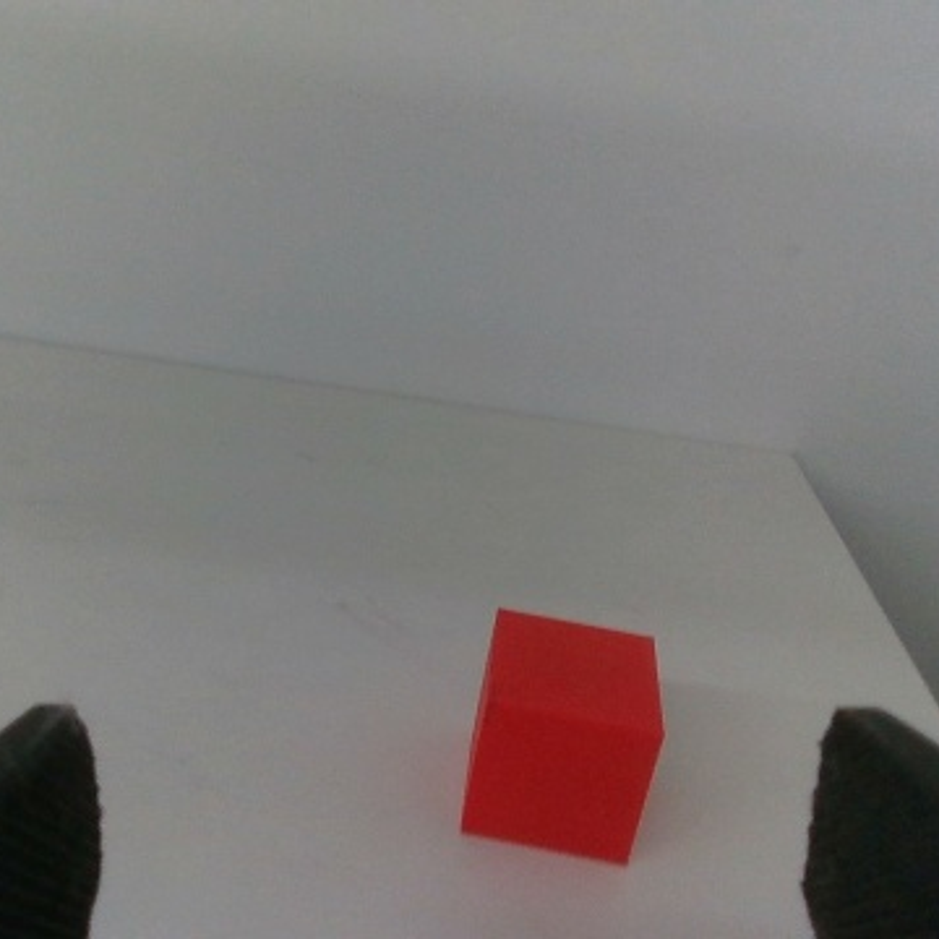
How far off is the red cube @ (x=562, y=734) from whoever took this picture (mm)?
roughly 327 mm
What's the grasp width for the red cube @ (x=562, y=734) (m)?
roughly 0.051 m
